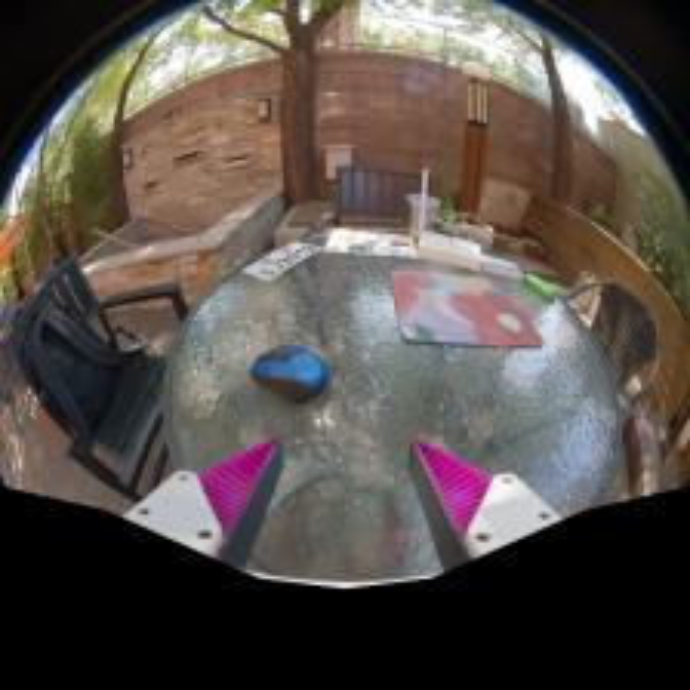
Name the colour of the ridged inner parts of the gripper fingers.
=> The ridged parts of the gripper fingers are bright magenta.
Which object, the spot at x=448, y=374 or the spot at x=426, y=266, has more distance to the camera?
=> the spot at x=426, y=266
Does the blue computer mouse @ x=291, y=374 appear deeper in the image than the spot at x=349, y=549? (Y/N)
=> Y
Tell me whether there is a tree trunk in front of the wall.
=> Yes, there is.
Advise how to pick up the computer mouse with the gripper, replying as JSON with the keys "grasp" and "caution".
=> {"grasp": "Close the fingers gently on its two long sides", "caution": "Avoid squeezing hard or pressing the buttons"}
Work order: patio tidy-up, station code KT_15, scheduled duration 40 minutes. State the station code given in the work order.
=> KT_15
